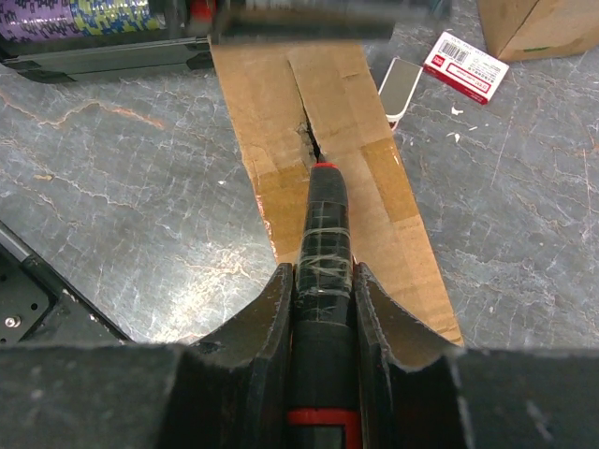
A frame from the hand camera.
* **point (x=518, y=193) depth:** 35.2 cm
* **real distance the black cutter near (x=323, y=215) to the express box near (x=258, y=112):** 9.1 cm
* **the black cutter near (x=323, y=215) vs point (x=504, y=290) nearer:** the black cutter near (x=323, y=215)
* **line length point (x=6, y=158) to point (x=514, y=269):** 48.8 cm
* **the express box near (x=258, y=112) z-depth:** 21.3 cm
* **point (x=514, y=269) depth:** 34.5 cm
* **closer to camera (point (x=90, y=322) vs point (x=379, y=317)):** point (x=379, y=317)
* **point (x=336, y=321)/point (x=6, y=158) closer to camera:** point (x=336, y=321)
